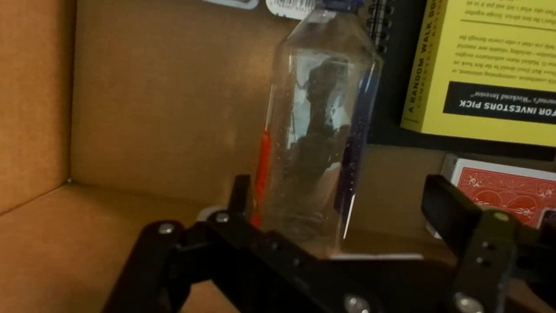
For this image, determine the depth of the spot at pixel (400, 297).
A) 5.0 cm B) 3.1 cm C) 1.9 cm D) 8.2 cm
D
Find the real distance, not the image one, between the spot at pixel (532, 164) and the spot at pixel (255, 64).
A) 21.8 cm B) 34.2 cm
A
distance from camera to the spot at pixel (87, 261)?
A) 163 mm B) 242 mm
A
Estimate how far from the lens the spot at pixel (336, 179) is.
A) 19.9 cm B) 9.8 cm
A
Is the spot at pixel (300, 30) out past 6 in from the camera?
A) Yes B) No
A
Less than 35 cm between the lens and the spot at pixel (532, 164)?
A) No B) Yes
B
